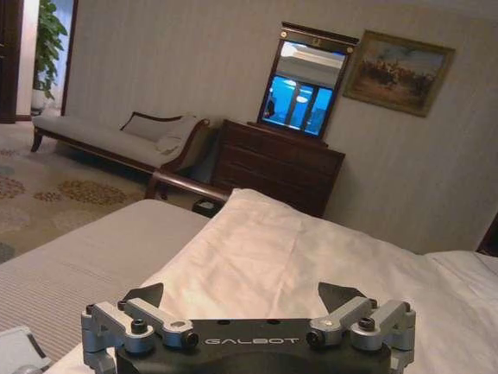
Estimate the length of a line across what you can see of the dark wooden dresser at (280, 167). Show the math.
Physical size ~ 110.1 cm
Endpoints: (220, 150), (333, 183)
Apparent size = sqrt((333 - 220)**2 + (183 - 150)**2) = 118 px
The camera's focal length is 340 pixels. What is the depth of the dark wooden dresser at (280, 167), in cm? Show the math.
Depth = focal length * physical size / apparent size = 340 * 110.1 / 118 = 317.2 cm
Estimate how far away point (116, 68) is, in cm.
385.1
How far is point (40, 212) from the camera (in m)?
2.327
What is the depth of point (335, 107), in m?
3.396
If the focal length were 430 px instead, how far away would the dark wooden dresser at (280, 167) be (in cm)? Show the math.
Depth = focal length * physical size / apparent size = 430 * 110.1 / 118 = 401.2 cm
